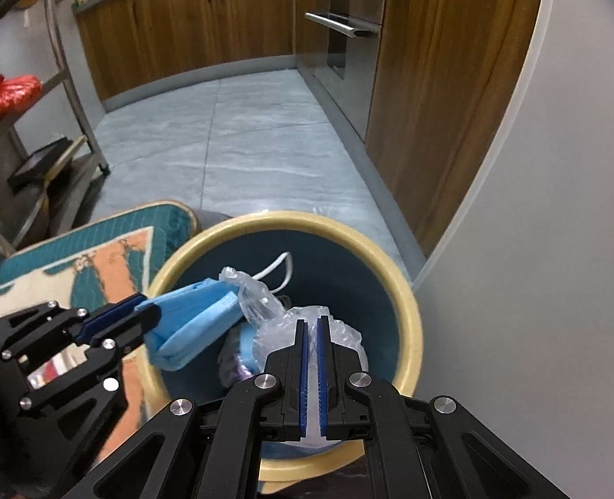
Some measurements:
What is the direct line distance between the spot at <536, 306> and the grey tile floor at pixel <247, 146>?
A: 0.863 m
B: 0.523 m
A

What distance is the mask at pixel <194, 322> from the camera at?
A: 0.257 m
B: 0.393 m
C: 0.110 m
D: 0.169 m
D

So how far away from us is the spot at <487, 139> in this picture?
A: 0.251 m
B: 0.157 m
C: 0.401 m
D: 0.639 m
A

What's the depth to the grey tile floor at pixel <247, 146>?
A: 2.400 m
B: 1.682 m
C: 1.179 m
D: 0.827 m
D

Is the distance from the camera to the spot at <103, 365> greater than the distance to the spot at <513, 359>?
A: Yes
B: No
B

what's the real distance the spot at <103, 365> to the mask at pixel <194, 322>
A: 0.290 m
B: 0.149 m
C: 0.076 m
C

